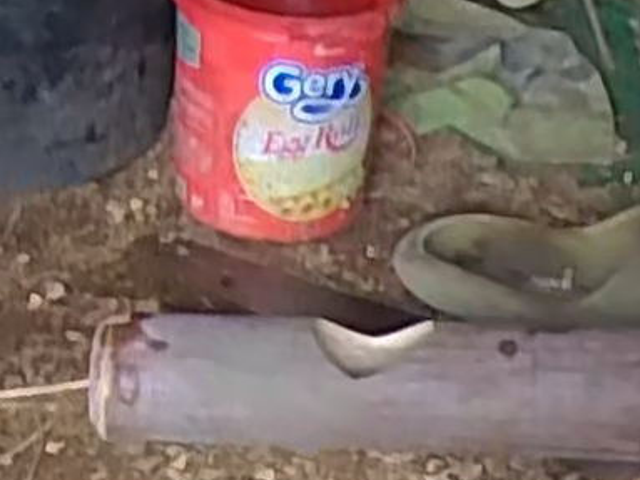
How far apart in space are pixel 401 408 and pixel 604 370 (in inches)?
3.98

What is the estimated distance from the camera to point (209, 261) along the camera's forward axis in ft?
2.60

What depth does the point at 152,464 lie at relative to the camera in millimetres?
660

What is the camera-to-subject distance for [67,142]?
0.83 metres

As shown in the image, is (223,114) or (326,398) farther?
(223,114)

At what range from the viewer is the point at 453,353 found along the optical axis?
62.8cm

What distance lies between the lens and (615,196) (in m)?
0.87

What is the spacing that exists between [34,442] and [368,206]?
0.976ft

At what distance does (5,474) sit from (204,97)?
0.847 feet

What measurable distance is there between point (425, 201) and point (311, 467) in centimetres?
27.2

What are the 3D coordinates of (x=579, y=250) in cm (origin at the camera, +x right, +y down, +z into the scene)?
(16.5, 0.6, 80.6)

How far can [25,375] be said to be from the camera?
0.71 metres

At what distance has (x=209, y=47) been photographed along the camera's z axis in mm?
750

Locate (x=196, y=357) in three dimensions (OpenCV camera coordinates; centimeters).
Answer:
(-6.2, 5.8, 62.9)

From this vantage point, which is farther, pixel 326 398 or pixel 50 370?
pixel 50 370

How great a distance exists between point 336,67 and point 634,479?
292 millimetres

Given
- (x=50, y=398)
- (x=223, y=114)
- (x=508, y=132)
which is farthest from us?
(x=508, y=132)

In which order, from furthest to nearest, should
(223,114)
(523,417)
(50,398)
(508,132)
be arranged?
(508,132)
(223,114)
(50,398)
(523,417)

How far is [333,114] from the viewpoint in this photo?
0.77 metres

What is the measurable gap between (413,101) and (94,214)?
25.5 cm

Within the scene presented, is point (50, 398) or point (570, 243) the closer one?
point (50, 398)

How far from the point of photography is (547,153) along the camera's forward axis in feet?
2.98

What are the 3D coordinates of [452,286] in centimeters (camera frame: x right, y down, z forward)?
(8.0, 2.8, 76.4)
